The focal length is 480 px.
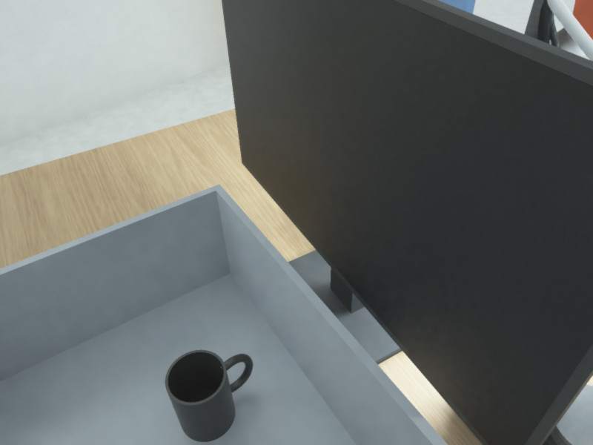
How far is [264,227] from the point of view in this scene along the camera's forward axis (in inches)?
33.34

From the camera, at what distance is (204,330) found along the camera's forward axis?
2.245 ft

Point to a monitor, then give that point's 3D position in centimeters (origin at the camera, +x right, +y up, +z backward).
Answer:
(432, 191), at (11.7, 2.6, -41.2)

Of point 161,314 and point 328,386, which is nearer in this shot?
point 328,386

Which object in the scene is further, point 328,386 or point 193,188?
point 193,188

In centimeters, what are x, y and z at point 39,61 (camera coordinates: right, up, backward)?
(-130.6, 82.0, -244.4)

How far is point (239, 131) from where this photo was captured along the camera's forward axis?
81.5 cm

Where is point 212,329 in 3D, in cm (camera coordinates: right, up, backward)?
(-12.0, -15.3, -68.5)

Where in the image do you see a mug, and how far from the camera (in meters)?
(199,385), 0.600 meters

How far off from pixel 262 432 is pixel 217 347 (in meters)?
0.136

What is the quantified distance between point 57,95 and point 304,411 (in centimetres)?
254.8

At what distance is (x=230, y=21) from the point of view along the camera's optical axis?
2.216 feet

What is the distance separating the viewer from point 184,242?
675 mm

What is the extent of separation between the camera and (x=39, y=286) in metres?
0.585

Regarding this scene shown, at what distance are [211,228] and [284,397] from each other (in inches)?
9.86

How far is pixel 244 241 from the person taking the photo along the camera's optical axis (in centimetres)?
63.1

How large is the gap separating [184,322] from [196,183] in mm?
338

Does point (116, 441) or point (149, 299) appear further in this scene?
point (149, 299)

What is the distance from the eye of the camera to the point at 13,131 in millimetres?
2527
